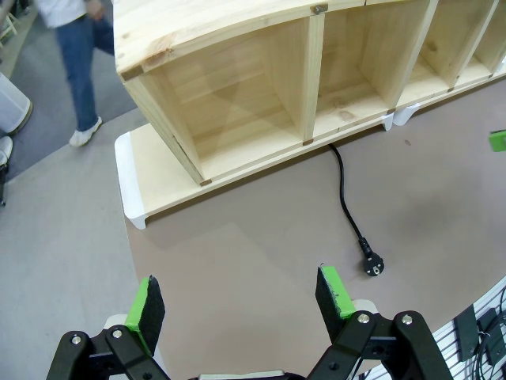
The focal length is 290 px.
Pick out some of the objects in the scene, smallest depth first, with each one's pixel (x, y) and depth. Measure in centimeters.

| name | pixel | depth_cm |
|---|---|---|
| black power cord | [373, 265] | 43.3 |
| wooden shelf unit | [233, 90] | 54.2 |

